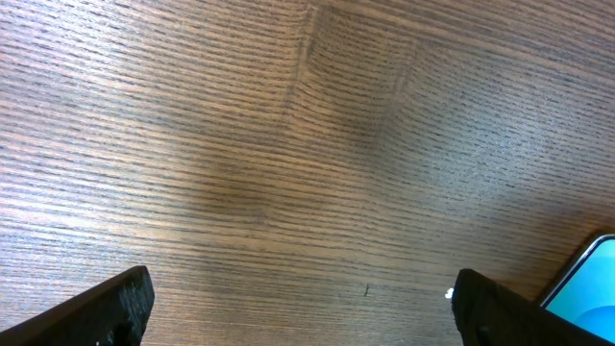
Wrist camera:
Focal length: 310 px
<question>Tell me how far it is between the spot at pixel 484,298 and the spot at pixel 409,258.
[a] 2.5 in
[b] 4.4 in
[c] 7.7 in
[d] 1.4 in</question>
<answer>[a] 2.5 in</answer>
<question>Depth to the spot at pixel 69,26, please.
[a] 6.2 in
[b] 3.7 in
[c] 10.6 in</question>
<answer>[b] 3.7 in</answer>
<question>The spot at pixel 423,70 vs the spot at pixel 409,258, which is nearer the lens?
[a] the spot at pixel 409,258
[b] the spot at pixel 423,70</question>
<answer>[b] the spot at pixel 423,70</answer>
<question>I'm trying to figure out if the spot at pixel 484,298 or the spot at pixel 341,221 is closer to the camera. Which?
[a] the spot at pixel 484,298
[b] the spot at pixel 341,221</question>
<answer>[a] the spot at pixel 484,298</answer>
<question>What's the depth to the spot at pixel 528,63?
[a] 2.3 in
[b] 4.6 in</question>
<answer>[b] 4.6 in</answer>
